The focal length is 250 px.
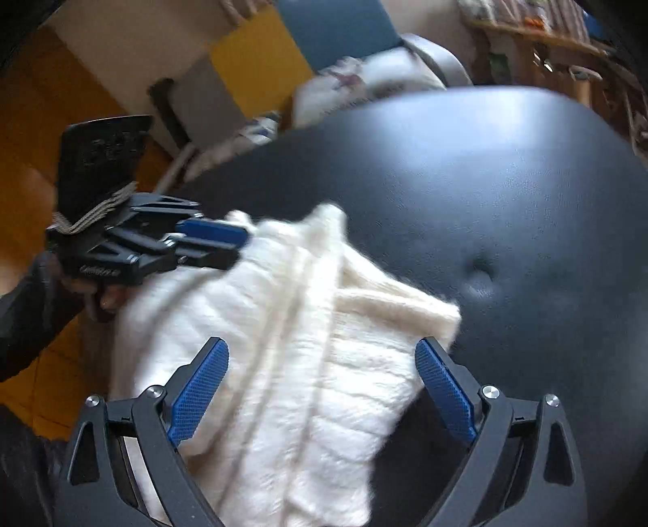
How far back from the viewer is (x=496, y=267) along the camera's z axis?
5.96 inches

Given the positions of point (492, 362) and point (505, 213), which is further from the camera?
point (505, 213)

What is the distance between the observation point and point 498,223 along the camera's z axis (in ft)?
0.543

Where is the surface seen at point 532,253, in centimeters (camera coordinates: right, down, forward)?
(16.3, -1.4, 13.9)

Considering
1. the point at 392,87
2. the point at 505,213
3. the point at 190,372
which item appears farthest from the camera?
the point at 392,87

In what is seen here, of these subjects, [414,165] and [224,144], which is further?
[224,144]

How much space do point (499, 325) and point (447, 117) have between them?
0.288 metres

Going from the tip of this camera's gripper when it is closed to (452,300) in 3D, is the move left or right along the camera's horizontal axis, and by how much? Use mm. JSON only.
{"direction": "right", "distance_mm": 94}

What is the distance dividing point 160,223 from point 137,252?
4.4 centimetres

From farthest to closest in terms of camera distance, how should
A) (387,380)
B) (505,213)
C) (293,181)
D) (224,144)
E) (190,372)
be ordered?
(224,144) → (293,181) → (505,213) → (387,380) → (190,372)

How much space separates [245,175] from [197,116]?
42.30 inches

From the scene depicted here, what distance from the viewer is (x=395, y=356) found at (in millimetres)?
130

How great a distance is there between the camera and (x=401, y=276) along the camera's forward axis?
191 millimetres

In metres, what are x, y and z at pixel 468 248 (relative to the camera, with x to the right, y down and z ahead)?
(0.118, -0.019, 0.172)

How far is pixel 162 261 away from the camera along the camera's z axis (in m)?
0.144

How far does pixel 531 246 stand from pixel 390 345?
13.9cm

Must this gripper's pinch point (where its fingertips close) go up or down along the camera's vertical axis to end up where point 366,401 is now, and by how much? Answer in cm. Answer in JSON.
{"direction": "down", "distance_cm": 3.2}

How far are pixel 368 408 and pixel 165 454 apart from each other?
0.334 ft

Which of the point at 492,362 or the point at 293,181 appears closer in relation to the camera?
the point at 492,362

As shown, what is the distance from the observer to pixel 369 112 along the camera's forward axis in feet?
1.194

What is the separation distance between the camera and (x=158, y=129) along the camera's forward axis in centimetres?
125.3

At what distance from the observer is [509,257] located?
0.488ft

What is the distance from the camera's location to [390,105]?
348 mm

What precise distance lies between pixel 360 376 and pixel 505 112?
14.64 inches

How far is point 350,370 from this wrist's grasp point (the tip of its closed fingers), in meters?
0.025

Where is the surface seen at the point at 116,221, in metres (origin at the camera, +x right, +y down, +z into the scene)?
(-0.158, -0.039, 0.143)

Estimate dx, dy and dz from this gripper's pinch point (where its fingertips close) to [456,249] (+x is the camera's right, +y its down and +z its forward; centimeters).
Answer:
(10.8, -5.4, 4.8)
